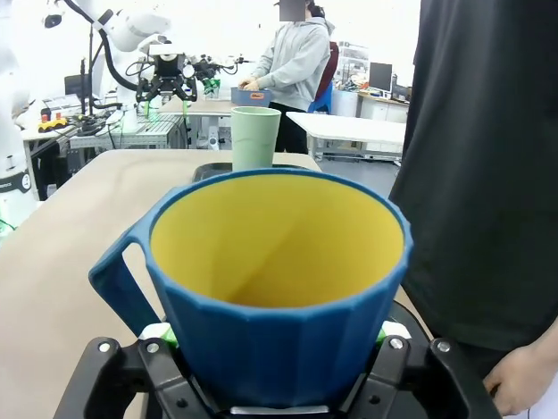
Q: the depth at the spot at pixel (555, 164)? In centimeters, please.
A: 22.8cm
Q: the depth at the spot at pixel (513, 264)? In centimeters, please.
A: 27.6cm
Q: the depth at the spot at pixel (293, 93)? In centimeters, please.
A: 185.2cm
Q: the depth at the spot at pixel (519, 136)? In centimeters, please.
A: 25.8cm
Q: the depth at the spot at pixel (420, 302)? In centimeters, please.
A: 38.4cm
